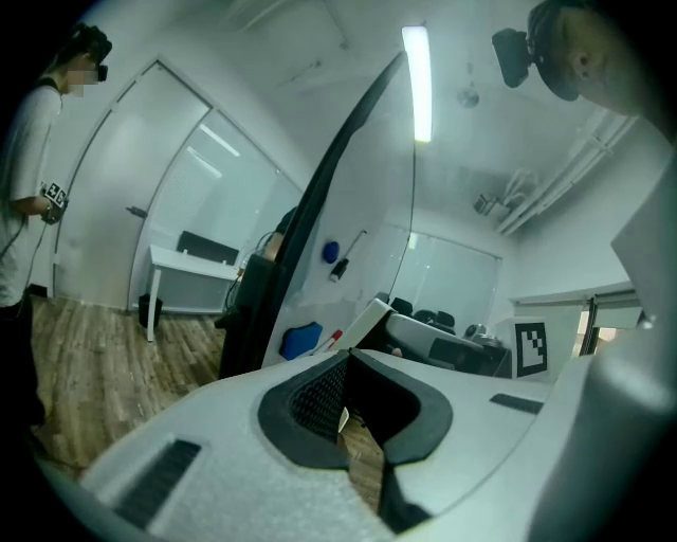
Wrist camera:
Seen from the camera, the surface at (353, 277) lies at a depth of 12.7 inches.
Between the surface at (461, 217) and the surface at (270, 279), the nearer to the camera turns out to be the surface at (270, 279).
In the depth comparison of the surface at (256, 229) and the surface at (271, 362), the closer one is the surface at (271, 362).
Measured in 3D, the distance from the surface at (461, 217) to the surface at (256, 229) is 130.2 inches.
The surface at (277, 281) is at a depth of 5.0 inches.
